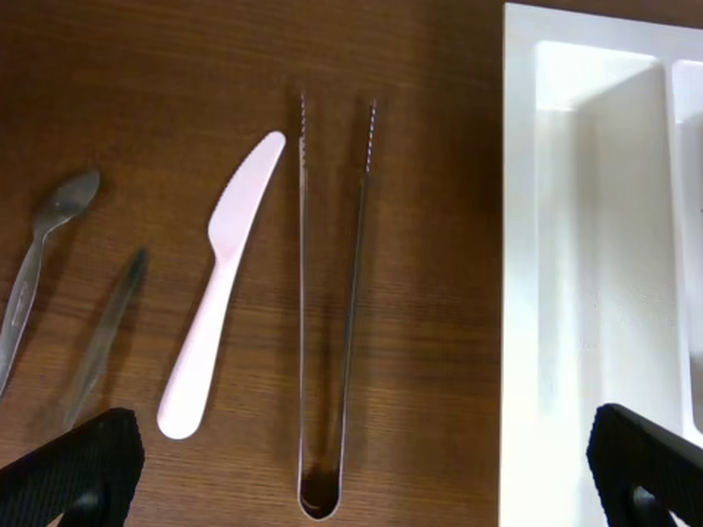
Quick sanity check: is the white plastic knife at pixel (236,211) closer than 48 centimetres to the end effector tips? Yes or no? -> Yes
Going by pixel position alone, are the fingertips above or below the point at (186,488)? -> Above
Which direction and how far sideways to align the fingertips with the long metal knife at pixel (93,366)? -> Left by 14.1 centimetres
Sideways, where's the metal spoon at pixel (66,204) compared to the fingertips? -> Left by 16.3 centimetres
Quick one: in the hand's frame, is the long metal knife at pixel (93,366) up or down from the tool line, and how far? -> Down by 8.2 centimetres
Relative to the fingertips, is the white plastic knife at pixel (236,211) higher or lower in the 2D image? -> Higher
